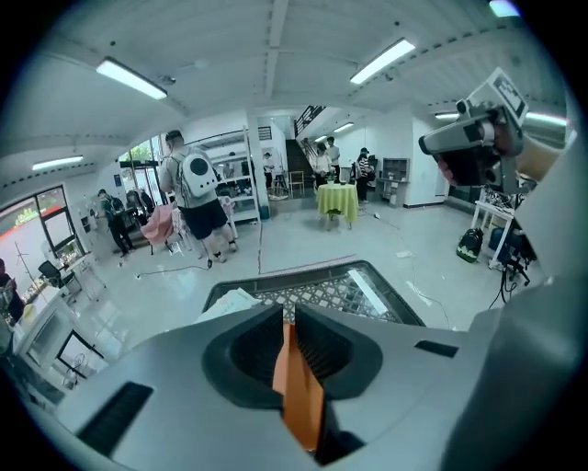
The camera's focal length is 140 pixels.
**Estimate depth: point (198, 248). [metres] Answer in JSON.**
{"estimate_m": 1.9}

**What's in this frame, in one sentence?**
A wide fisheye view from a gripper shows a bright indoor workspace with several people, tables, shelves and a dark mesh-bottomed basket just ahead.

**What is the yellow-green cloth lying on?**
a table

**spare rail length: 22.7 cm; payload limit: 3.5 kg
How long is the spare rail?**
22.7 cm

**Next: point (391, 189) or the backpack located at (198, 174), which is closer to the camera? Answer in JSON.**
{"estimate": "backpack located at (198, 174)"}

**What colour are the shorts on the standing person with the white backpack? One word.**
Black

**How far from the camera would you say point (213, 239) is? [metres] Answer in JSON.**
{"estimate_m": 1.7}

